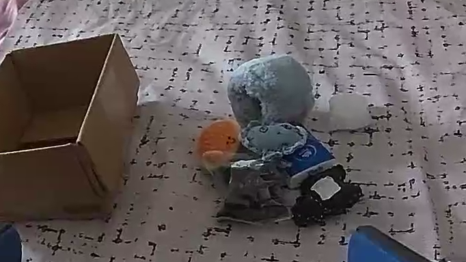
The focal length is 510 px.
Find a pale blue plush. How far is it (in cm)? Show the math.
Pixel: (268, 90)
Edges: (228, 93), (312, 87)
Apparent size = √((312 - 228)² + (93 - 87)²) = 84 px
Real size ≈ 8.6 cm
Depth = focal length · real size / apparent size = 510 · 8.6 / 84 = 52.2 cm
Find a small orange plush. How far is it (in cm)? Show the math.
Pixel: (219, 143)
Edges: (197, 144), (239, 144)
Apparent size = 239 - 197 = 42 px
Real size ≈ 4.3 cm
Depth = focal length · real size / apparent size = 510 · 4.3 / 42 = 52.2 cm
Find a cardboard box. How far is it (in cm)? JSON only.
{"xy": [52, 167], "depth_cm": 43.4}
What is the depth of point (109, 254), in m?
0.45
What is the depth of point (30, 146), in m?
0.58
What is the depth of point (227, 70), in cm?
63.7
